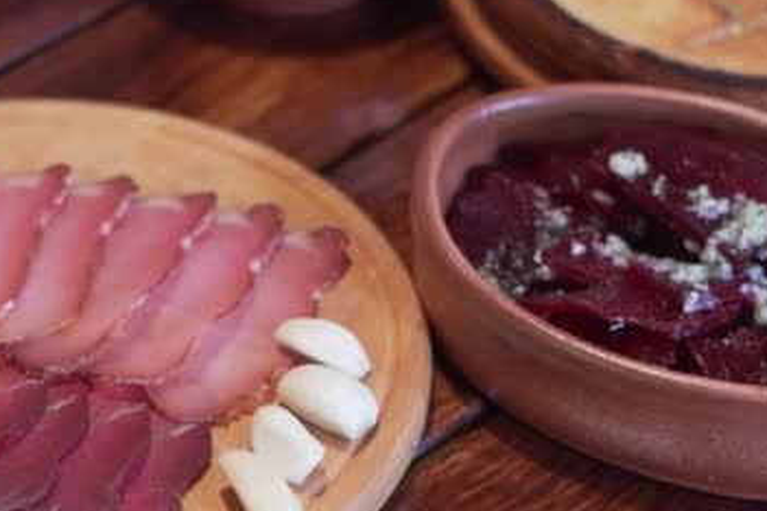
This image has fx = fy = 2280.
<question>Let me know the depth of the garlic clove located at (328, 400). In cm, please.</question>
<answer>About 65.5 cm.</answer>
<question>Let me know the depth of the clay oval bowl located at (691, 402). In cm, please.</question>
<answer>About 62.9 cm.</answer>
<question>Let me know the depth of the spot at (671, 230). In cm, please.</question>
<answer>About 69.0 cm.</answer>
<question>Let me know the depth of the sliced cured meat located at (252, 330). In cm, please.</question>
<answer>About 68.9 cm.</answer>
<question>Let me know the depth of the spot at (143, 333). In cm, please.</question>
<answer>About 67.9 cm.</answer>
<question>Let me know the depth of the spot at (324, 440). In cm, please.</question>
<answer>About 66.0 cm.</answer>
